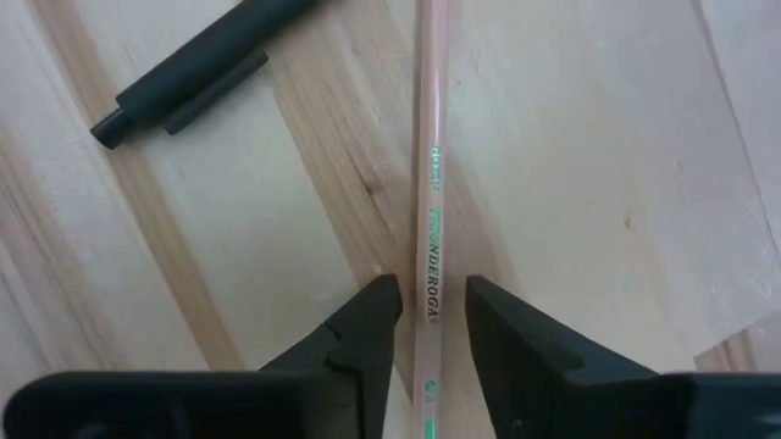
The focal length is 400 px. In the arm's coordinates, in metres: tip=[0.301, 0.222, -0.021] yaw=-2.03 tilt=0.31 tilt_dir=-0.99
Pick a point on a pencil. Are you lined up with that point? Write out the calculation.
Pencil: pixel (430, 232)
Where the gripper would land: (432, 289)
Gap right in the picture ≈ -0.003 m
Gap up in the picture ≈ 0.017 m
Picture right, in the arm's axes = (cos(yaw), sin(yaw)) = (cos(-2.03), sin(-2.03)) = (-0.443, -0.896)
Picture up, in the arm's axes = (-sin(yaw), cos(yaw)) = (0.896, -0.443)
Move = gap right × picture right + gap up × picture up = -0.003 × (-0.443, -0.896) + 0.017 × (0.896, -0.443) = (0.017, -0.005) m
New position = tip + move = (0.301, 0.222) + (0.017, -0.005) = (0.318, 0.217) m
Distance to move = √(0.017² + (-0.005)²) = 0.018 m
Lined up (within 0.02 m)? 0.018 < 0.02, so yes
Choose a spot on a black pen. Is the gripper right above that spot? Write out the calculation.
Black pen: pixel (194, 67)
Where the gripper would land: (432, 289)
Gap right in the picture ≈ -0.056 m
Gap up in the picture ≈ 0.054 m
Picture right, in the arm's axes = (cos(yaw), sin(yaw)) = (cos(-2.03), sin(-2.03)) = (-0.443, -0.896)
Picture up, in the arm's axes = (-sin(yaw), cos(yaw)) = (0.896, -0.443)
Move = gap right × picture right + gap up × picture up = -0.056 × (-0.443, -0.896) + 0.054 × (0.896, -0.443) = (0.073, 0.026) m
New position = tip + move = (0.301, 0.222) + (0.073, 0.026) = (0.374, 0.248) m
Distance to move = √(0.073² + 0.026²) = 0.077 m
Lined up (within 0.02 m)? 0.077 ≥ 0.02, so no
